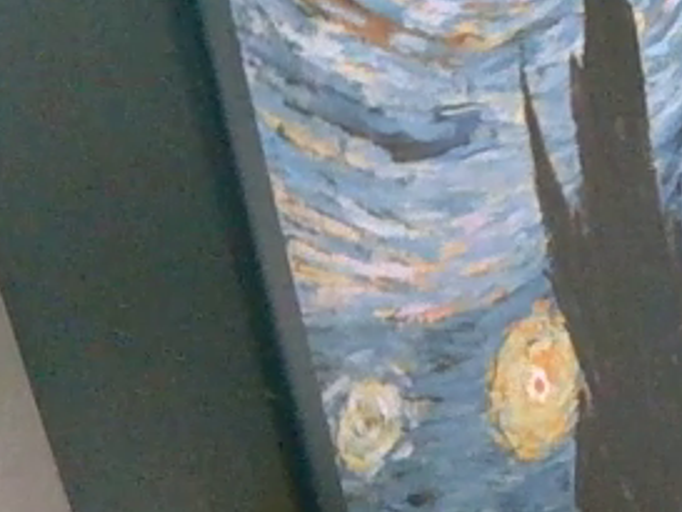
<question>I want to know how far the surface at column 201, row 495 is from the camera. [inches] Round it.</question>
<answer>3 inches</answer>
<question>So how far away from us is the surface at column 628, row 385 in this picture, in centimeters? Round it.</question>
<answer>8 centimeters</answer>
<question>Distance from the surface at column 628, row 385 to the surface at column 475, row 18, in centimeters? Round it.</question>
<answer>3 centimeters</answer>
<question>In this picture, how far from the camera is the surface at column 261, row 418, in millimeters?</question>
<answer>65 millimeters</answer>
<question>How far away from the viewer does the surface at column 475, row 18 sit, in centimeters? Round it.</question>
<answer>7 centimeters</answer>
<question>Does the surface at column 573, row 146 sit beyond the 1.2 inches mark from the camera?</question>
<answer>yes</answer>
